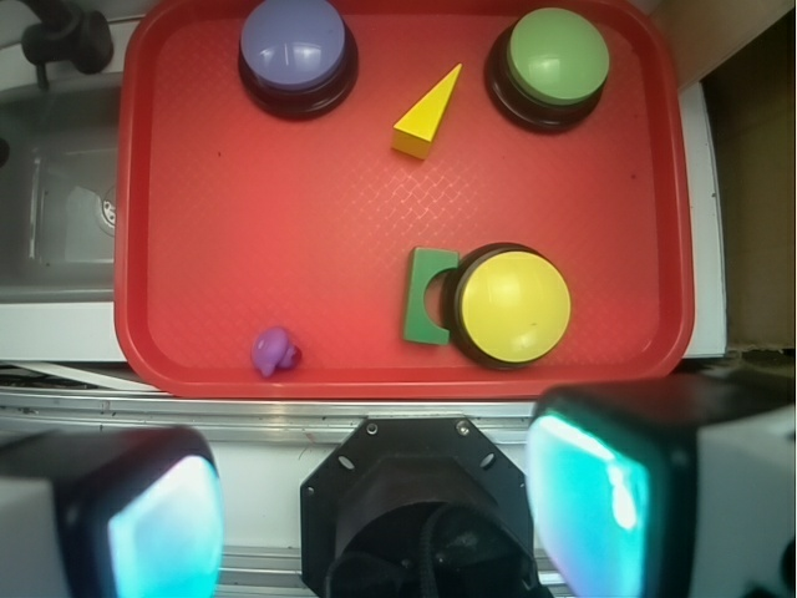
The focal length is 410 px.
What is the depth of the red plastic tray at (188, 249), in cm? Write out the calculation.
Real span ≈ 41.0 cm
Edges: (117, 199), (688, 199)
Apparent span = 688 - 117 = 571 px
Distance = focal length · real span / apparent span = 410 · 41.0 / 571 = 29.4 cm
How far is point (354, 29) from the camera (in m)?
0.301
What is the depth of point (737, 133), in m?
0.278
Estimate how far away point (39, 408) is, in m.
0.286
